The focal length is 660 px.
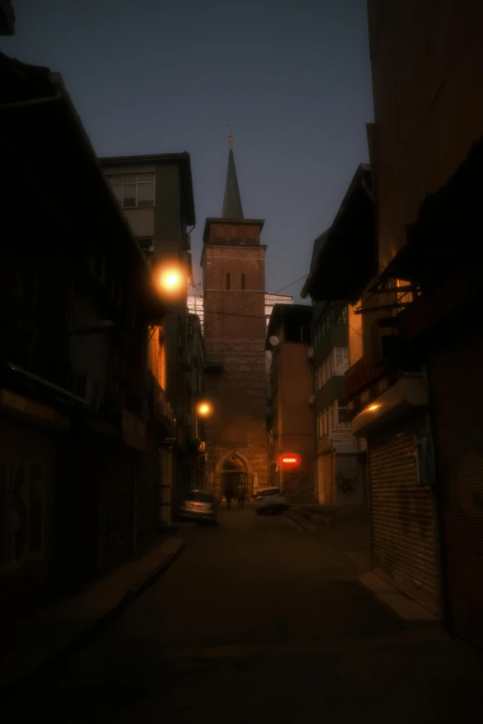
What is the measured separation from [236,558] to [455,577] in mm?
8856

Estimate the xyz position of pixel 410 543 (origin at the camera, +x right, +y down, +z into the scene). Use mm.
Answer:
(2440, 2620, 9562)

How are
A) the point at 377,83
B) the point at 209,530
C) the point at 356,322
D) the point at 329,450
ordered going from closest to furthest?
the point at 377,83 → the point at 356,322 → the point at 209,530 → the point at 329,450

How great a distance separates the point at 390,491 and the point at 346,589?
1.87m

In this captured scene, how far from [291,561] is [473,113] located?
11.4 m

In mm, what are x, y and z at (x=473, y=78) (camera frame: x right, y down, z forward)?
(2198, -2694, 6277)

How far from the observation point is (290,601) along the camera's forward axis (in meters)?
10.2

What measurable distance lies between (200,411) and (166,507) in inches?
845

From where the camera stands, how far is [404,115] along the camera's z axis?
27.3 feet

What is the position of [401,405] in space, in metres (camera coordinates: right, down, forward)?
(2.09, 0.57, 8.66)

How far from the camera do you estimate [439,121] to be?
7.14m

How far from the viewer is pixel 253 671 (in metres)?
6.37

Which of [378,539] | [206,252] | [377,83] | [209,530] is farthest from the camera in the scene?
[206,252]

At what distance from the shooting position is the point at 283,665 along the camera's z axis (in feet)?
21.5

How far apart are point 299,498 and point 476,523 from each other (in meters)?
38.7

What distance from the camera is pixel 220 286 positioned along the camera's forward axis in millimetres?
56625

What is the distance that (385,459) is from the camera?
1131 cm

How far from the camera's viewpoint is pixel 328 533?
70.1ft

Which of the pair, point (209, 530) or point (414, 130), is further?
point (209, 530)

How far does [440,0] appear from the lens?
6996mm

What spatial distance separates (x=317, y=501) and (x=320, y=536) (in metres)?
20.6

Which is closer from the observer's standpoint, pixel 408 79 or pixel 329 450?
pixel 408 79

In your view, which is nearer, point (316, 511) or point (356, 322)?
point (356, 322)
